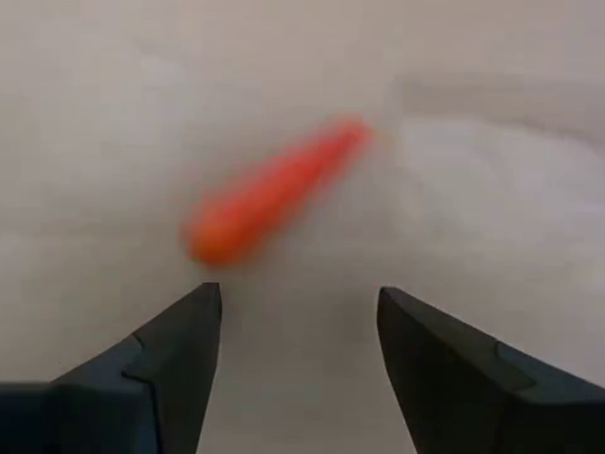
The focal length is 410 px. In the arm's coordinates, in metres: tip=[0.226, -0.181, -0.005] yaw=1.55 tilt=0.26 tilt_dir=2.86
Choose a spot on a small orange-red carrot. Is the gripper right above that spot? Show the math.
Small orange-red carrot: at (275, 194)
Going straight down, the gripper lands at: (301, 295)
Offset right in the image ≈ -0.008 m
Offset up in the image ≈ 0.028 m
Image right, in the arm's axes = (cos(yaw), sin(yaw)) = (cos(1.55), sin(1.55)) = (0.021, 1.000)
Image up, in the arm's axes = (-sin(yaw), cos(yaw)) = (-1.000, 0.021)
Move = offset right × image right + offset up × image up = -0.008 × (0.021, 1.000) + 0.028 × (-1.000, 0.021) = (-0.028, -0.007) m
Target = tip + move = (0.226, -0.181) + (-0.028, -0.007) = (0.198, -0.188) m
Distance to move = √((-0.028)² + (-0.007)²) = 0.029 m
Lined up (within 0.02 m)? 0.029 ≥ 0.02, so no
